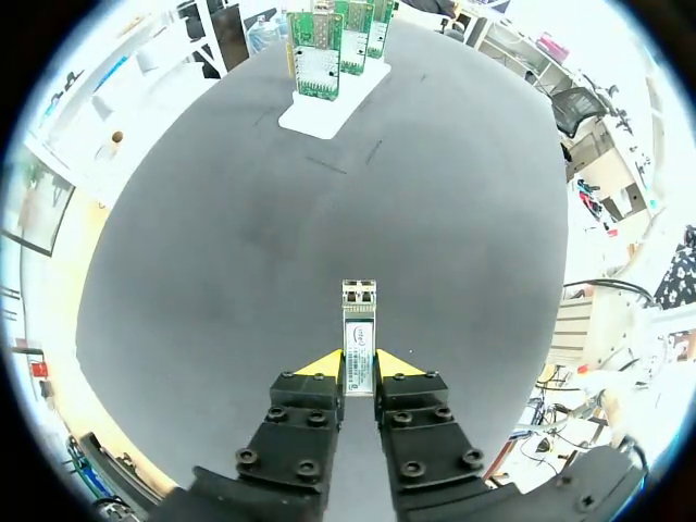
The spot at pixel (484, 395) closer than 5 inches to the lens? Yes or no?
No.
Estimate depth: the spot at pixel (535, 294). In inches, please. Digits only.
9
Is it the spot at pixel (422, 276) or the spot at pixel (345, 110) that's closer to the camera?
spot at pixel (422, 276)
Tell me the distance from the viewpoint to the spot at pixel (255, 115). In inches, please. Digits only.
10
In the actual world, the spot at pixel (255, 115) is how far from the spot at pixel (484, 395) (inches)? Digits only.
18
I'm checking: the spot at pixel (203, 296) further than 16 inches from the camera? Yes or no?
No.
